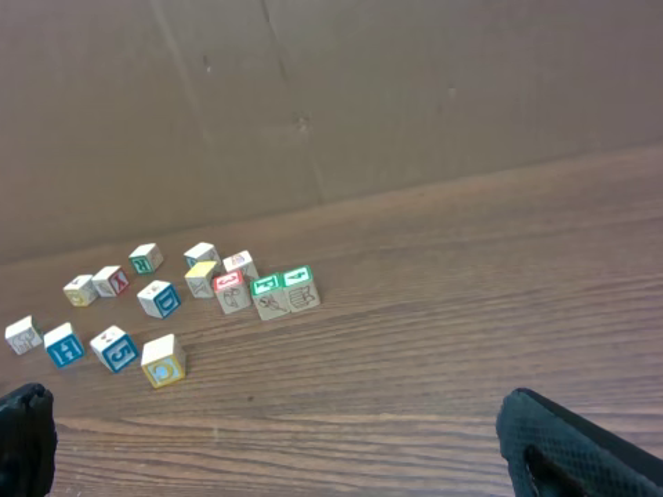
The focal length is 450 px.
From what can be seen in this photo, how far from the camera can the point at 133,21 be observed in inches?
22.12

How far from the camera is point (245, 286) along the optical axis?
453mm

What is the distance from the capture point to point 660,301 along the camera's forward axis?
1.091ft

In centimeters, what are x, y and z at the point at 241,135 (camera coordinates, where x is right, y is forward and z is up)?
(-12.8, 62.0, 15.8)

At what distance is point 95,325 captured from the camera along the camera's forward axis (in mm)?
512

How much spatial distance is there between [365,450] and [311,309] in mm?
166

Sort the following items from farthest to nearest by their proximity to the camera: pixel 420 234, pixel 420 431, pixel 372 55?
pixel 372 55, pixel 420 234, pixel 420 431

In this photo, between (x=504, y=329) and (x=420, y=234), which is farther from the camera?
(x=420, y=234)

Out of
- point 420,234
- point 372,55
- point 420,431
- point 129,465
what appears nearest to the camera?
point 420,431

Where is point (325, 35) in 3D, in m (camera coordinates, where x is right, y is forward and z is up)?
(-0.008, 0.537, 0.256)

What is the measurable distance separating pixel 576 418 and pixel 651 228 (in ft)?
1.298

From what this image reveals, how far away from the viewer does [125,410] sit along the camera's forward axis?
0.370 m

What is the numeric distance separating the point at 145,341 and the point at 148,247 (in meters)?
0.182

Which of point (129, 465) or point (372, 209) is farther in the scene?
point (372, 209)

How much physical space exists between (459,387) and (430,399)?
0.022m

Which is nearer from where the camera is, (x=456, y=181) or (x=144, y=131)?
(x=456, y=181)

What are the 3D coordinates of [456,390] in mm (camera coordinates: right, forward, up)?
(83, 309, -95)

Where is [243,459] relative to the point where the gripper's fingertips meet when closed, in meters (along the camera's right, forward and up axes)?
(-0.051, 0.206, -0.109)

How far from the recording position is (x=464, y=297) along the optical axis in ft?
1.280

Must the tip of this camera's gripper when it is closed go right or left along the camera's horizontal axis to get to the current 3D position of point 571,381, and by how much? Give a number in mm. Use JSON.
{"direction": "right", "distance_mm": 158}

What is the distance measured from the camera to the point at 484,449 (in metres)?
0.268

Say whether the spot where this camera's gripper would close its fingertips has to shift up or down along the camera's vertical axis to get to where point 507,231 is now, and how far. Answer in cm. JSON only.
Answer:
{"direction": "up", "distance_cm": 5.1}

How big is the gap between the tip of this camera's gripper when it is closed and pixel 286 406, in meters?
0.253

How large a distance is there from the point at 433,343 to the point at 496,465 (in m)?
0.107

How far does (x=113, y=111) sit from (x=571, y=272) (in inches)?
24.28

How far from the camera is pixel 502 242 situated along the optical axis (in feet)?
1.459

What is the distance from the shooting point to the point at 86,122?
2.142ft
